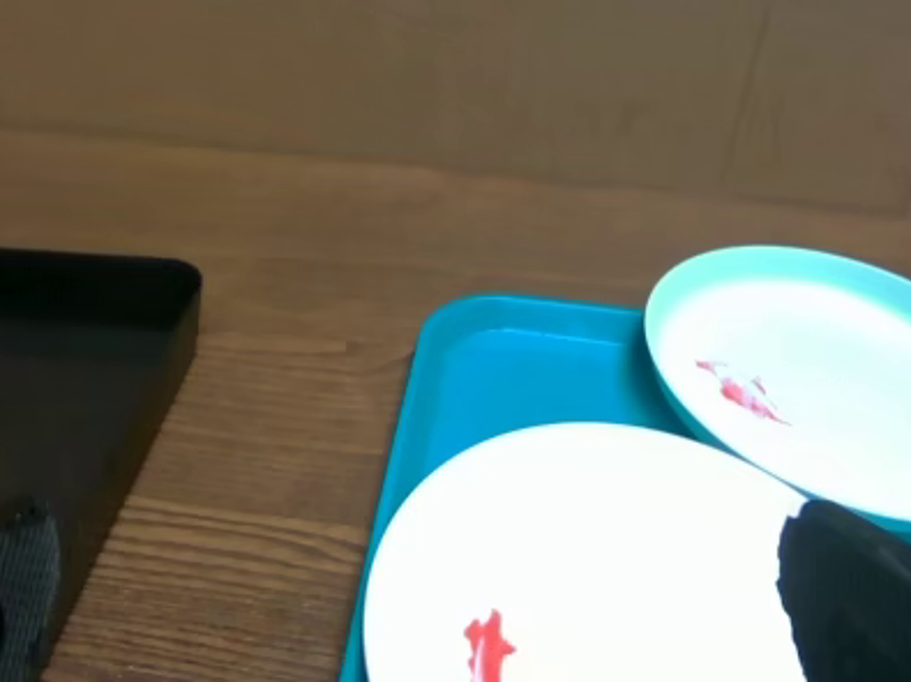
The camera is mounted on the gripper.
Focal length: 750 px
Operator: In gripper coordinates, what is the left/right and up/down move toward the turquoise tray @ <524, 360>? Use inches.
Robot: 2.1 in to the right and 5.6 in down
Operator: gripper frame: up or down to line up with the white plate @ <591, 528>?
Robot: down
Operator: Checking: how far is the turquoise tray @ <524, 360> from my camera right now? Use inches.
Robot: 15.4 in
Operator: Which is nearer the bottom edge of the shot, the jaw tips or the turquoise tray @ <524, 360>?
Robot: the jaw tips
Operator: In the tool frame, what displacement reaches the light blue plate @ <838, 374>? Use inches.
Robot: 8.3 in to the right, 5.6 in down and 9.6 in forward
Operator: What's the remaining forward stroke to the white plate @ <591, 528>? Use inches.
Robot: 5.8 in
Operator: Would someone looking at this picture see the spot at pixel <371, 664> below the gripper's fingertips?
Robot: yes
